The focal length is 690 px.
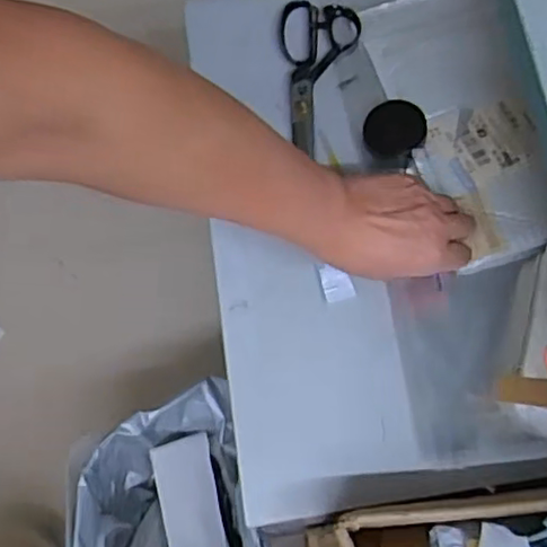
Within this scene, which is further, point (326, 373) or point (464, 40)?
point (464, 40)

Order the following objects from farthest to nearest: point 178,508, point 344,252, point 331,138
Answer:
1. point 178,508
2. point 331,138
3. point 344,252

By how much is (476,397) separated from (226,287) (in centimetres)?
21.4

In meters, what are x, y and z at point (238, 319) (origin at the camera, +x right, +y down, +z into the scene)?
(-0.028, 0.037, 0.562)

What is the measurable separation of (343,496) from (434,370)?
11.8 cm

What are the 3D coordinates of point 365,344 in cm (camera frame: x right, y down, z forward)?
(7.4, 5.6, 55.0)

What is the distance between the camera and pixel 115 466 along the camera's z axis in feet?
2.87

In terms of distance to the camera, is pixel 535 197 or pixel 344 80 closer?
pixel 535 197

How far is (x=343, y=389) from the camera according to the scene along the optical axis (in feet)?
1.77

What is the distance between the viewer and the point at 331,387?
541mm

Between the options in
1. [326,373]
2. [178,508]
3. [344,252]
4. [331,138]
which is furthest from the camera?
[178,508]

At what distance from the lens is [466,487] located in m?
0.51

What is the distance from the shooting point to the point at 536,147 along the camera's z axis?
23.20 inches

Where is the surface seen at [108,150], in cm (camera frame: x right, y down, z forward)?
(-7.4, -5.6, 30.7)

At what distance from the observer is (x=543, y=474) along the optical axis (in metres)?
0.51

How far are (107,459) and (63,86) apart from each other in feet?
2.14

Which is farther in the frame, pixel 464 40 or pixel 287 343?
pixel 464 40

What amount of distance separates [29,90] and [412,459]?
0.39 m

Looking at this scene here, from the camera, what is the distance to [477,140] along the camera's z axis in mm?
598

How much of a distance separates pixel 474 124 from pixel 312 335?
0.24m

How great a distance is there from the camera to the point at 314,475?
515 mm

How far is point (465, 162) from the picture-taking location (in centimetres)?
59.6
